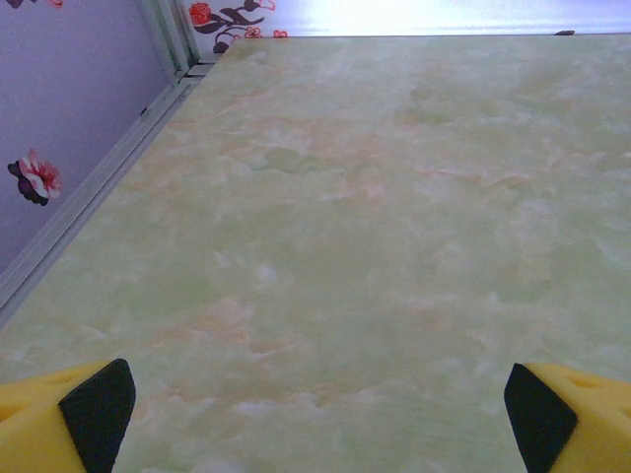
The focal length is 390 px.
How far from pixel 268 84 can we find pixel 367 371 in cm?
28.1

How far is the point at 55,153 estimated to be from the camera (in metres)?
0.32

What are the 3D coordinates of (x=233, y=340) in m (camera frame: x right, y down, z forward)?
(-0.040, 0.050, 0.187)

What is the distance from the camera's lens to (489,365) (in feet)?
0.55

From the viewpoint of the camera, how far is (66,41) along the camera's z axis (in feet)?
1.05

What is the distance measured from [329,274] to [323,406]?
0.07 metres

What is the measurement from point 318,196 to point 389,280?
0.251 feet

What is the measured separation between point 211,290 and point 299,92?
20.8 cm

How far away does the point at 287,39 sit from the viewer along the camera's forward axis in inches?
16.50

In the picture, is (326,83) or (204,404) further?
(326,83)

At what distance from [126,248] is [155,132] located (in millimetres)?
151

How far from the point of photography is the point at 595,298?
183mm

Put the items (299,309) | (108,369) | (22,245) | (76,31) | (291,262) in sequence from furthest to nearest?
(76,31), (22,245), (291,262), (299,309), (108,369)

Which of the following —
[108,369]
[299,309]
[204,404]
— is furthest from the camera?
[299,309]

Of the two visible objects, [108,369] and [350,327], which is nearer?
[108,369]

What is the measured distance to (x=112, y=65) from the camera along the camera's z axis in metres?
0.37

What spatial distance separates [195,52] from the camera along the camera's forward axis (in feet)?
1.48

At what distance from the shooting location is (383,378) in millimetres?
168

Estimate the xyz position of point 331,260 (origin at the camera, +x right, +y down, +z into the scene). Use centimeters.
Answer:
(0.9, 1.3, 21.3)

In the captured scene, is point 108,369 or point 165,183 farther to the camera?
point 165,183

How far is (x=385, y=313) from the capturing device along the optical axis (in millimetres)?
188

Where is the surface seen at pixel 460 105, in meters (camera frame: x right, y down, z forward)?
(0.114, -0.102, 0.303)

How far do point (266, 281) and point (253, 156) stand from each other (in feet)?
0.37
